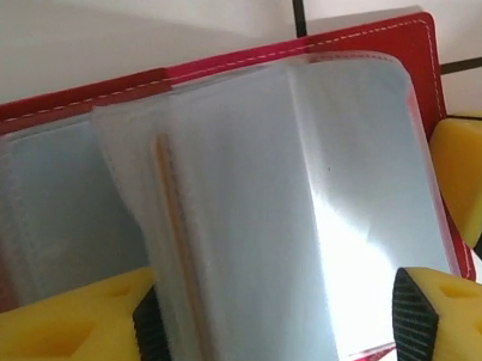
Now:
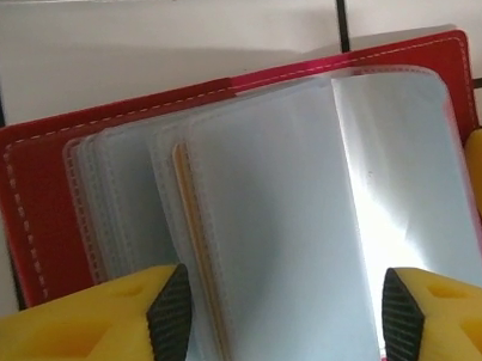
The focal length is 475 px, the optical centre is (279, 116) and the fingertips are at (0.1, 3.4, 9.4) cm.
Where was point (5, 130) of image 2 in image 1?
out of view
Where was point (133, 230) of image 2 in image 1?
[41, 248]
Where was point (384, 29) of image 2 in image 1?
[343, 11]
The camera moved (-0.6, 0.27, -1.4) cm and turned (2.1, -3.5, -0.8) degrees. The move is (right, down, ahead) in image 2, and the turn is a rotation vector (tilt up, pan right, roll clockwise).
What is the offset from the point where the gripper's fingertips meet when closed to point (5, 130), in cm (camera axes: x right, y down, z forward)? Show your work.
Same point in image 1: out of view, so can't triangulate
Depth ≈ 10.1 cm
Right of the camera = (x − centre x) × depth / focal length = (5 − 279) × 10.1 / 475 = -5.8 cm
Down from the camera = (y − centre y) × depth / focal length = (130 − 116) × 10.1 / 475 = 0.3 cm
Offset = (right, down, depth) − fingertips = (-5.8, 0.3, 10.1) − (0.1, 3.4, 9.4) = (-5.9, -3.1, 0.7) cm
Is that point where the fingertips would close? no
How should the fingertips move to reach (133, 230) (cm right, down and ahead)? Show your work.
Same point in image 1: (41, 248)
Lens distortion: small
With the camera's turn undone = (41, 248) rotated by (-2.1, 3.5, 0.8) degrees = (72, 260)
Disparity in x = 72 − 133 = -61 px
Pixels from centre = 72 − 279 = -207 px
Depth = (focal length × move right − pixels from centre × move ahead) / disparity = (475 × (-0.6) − (-207) × (-1.4)) / (-61) = (-285 − 289.8) / (-61) = -574.8 / (-61) = 9.4 cm
Right of the camera = (x − centre x) × depth / focal length = (133 − 279) × 9.4 / 475 = -2.9 cm
Down from the camera = (y − centre y) × depth / focal length = (230 − 116) × 9.4 / 475 = 2.3 cm
Offset = (right, down, depth) − fingertips = (-2.9, 2.3, 9.4) − (0.1, 3.4, 9.4) = (-3.0, -1.1, 0.0) cm
Is that point where the fingertips would close? maybe
